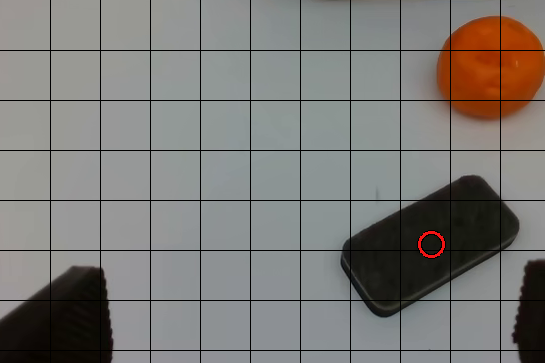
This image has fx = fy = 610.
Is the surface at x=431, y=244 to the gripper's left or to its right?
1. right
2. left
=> 1. right
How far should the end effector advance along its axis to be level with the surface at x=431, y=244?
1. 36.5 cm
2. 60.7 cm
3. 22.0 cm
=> 3. 22.0 cm
